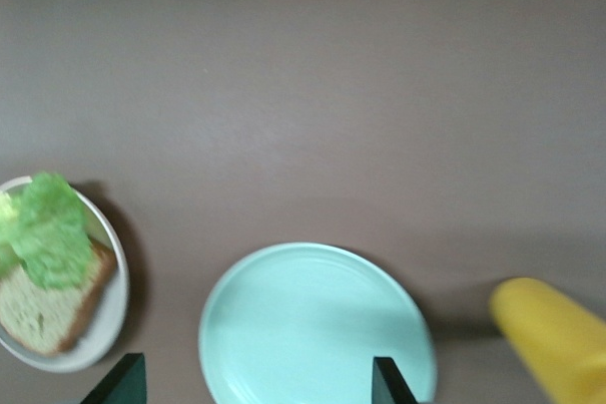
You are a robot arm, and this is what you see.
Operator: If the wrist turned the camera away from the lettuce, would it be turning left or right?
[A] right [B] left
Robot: A
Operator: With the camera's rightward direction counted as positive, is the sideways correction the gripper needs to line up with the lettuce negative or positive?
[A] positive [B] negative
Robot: B
